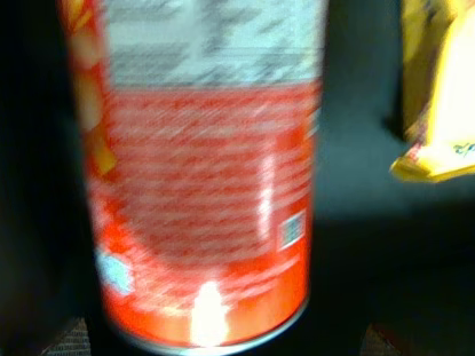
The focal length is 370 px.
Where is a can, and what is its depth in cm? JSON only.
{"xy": [198, 69], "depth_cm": 7.4}
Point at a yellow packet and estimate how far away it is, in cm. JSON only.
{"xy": [469, 38], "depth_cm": 12.0}
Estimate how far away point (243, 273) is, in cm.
9.1
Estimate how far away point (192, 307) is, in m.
0.092
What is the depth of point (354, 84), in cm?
15.0
